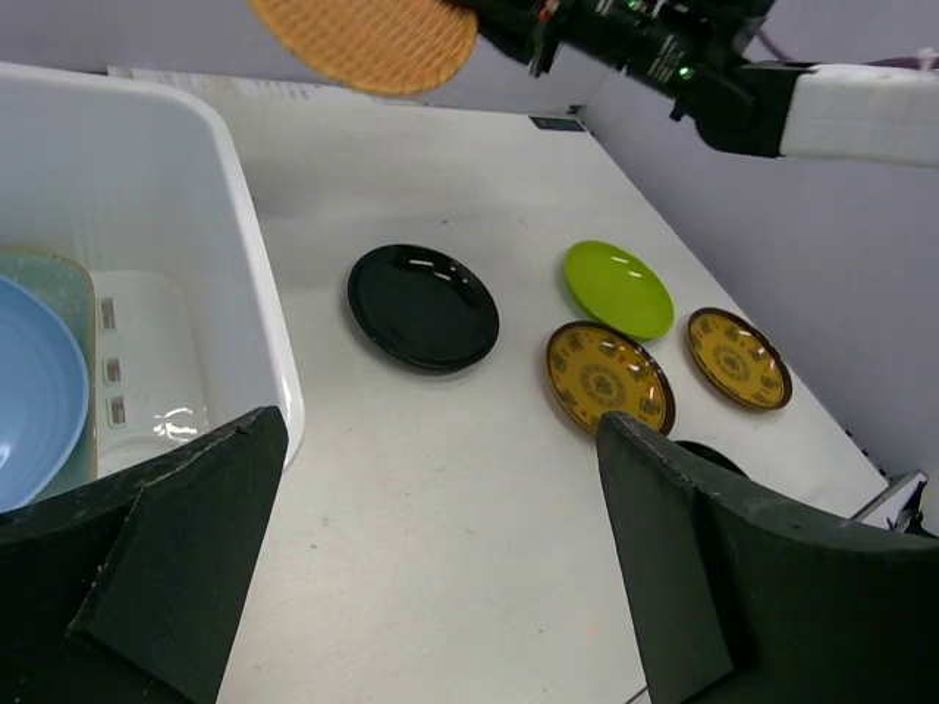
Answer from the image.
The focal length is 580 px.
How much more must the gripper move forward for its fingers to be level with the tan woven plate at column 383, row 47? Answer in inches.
About 13.8 inches
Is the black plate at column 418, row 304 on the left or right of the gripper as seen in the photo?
Left
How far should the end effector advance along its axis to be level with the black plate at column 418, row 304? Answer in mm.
About 309 millimetres
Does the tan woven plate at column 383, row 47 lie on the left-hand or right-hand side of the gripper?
Left
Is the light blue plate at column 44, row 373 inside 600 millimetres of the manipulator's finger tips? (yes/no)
Yes
